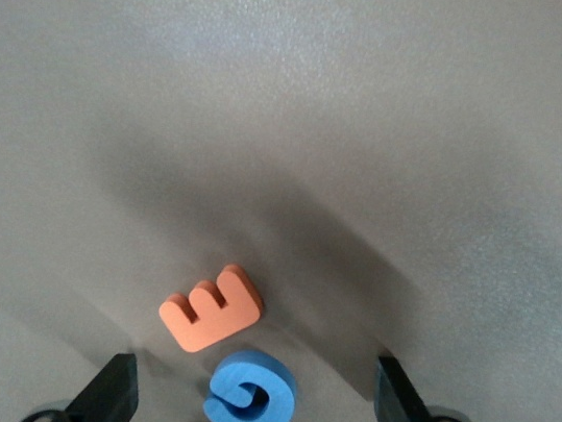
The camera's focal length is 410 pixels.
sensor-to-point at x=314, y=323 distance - 5.5 in
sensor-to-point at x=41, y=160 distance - 5.3 in
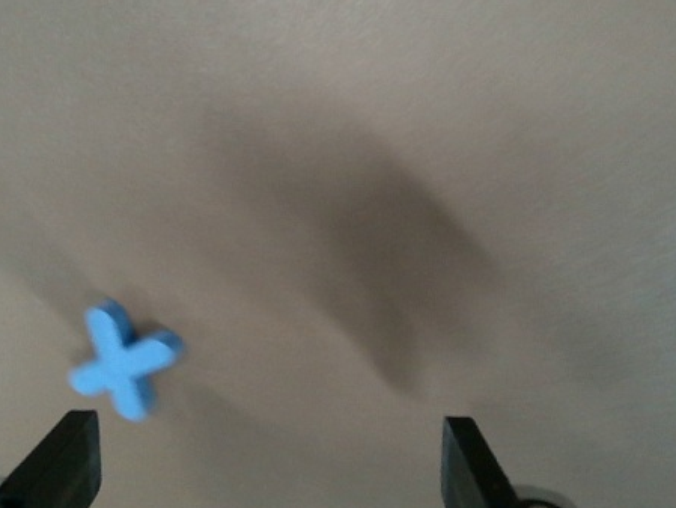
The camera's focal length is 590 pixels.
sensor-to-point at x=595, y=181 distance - 5.8 in
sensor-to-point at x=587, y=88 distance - 5.5 in
